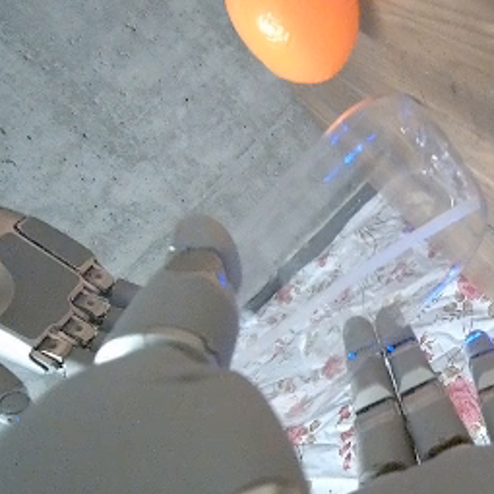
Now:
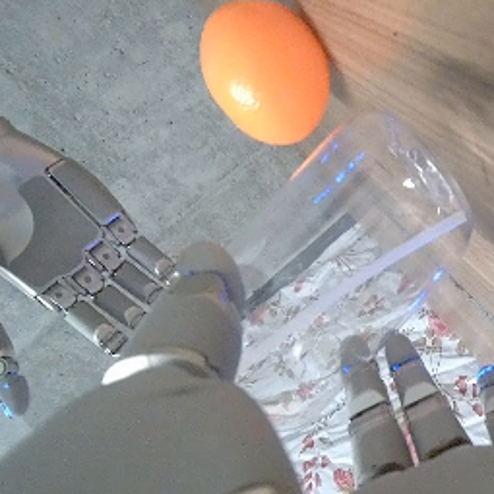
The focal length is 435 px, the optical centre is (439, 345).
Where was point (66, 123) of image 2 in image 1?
[85, 107]
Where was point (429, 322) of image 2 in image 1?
[458, 286]
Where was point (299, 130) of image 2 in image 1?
[330, 66]
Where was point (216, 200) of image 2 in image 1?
[235, 178]
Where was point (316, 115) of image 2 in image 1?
[347, 49]
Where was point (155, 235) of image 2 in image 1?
[179, 218]
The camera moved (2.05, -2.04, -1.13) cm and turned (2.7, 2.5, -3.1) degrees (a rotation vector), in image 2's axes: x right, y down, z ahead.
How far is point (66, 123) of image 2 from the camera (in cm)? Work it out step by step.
Same point in image 1: (85, 107)
Lens distortion: small, but non-square pixels can throw off triangulation
Estimated depth ≈ 68.1 cm
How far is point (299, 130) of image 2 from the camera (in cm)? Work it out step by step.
Same point in image 1: (330, 66)
Lens distortion: small, but non-square pixels can throw off triangulation
Estimated depth ≈ 28.1 cm
